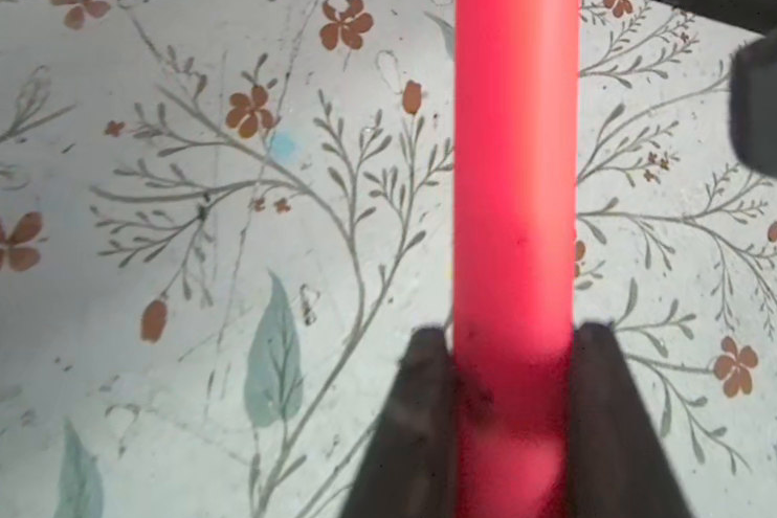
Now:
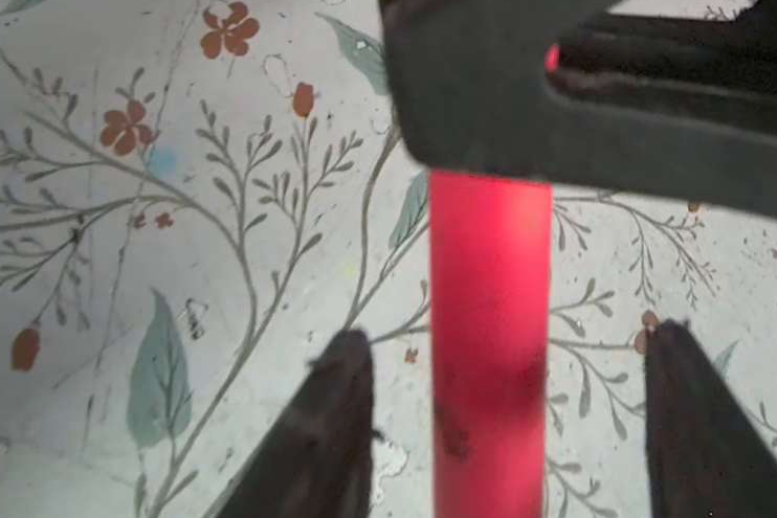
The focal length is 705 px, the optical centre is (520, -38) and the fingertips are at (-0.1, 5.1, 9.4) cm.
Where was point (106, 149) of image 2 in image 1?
[231, 130]
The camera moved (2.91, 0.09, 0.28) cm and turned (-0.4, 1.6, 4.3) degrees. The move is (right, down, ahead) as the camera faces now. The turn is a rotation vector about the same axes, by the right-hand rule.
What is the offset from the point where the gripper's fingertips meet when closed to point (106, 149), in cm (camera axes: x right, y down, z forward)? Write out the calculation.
Match in image 1: (231, 130)
Lens distortion: small
With the camera's turn undone = (231, 130) rotated by (0.4, -1.6, -4.3) degrees = (222, 149)
Disparity in x = 222 - 106 = 116 px
Pixels from centre = 222 - 520 = -298 px
Depth = (focal length × move right - pixels from centre × move ahead) / disparity = (705 × 2.91 - (-298) × 0.28) / 116 = (2051.55 - (-83.44)) / 116 = 2134.99 / 116 = 18.4 cm
Right of the camera ≈ -10.7 cm
Down from the camera ≈ 4.6 cm
From the fingertips = (right, down, depth) - fingertips = (-10.7, 4.6, 18.4) - (-0.1, 5.1, 9.4) = (-10.6, -0.5, 9.0) cm
Would the fingertips close on that exact spot? no
